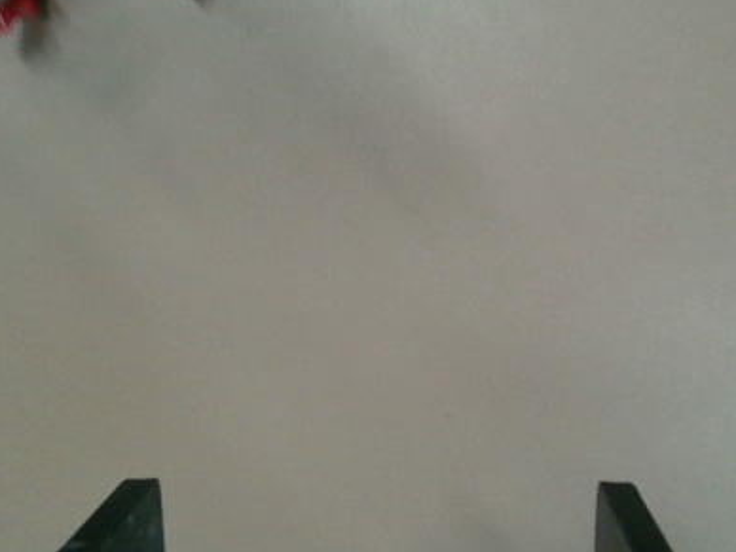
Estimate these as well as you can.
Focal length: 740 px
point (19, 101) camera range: 37 centimetres
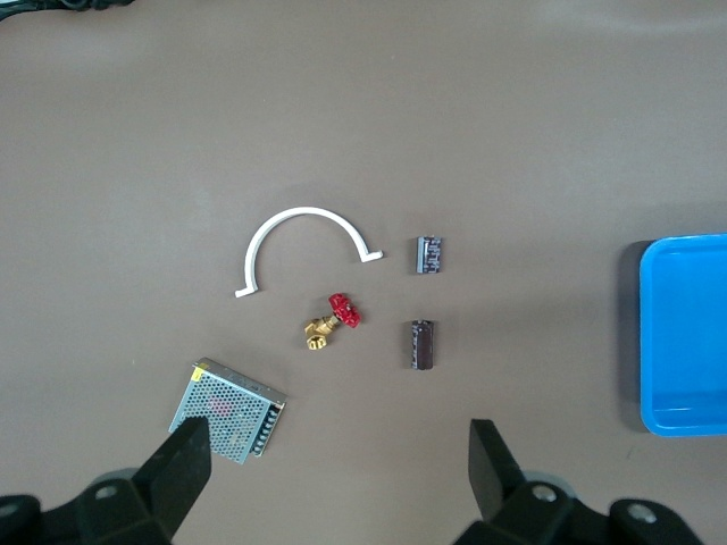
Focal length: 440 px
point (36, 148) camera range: 59 centimetres
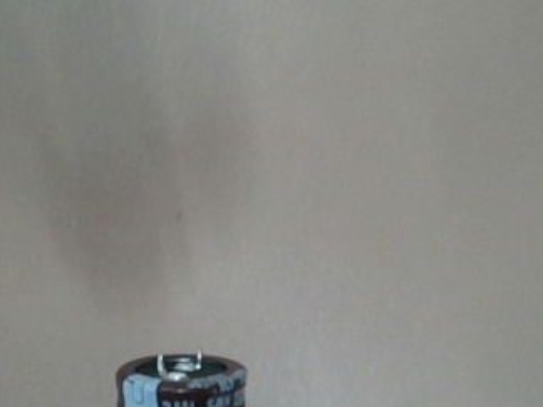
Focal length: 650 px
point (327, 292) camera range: 25 centimetres
